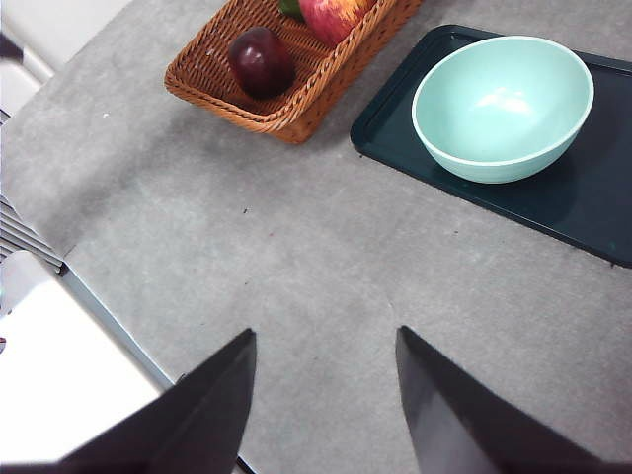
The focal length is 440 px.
1. Which is in closer range of the fingertips, the bowl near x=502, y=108 or the plum? Answer in a sentence.
I'd say the bowl.
2. So is the basket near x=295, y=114 left of the fingers, or right of them? Answer in a sentence.
Pretty sure it's left.
3. How far must the end effector move forward until its tips are level with the basket? (Unit: mm) Tell me briefly.
287 mm in the pointing direction.
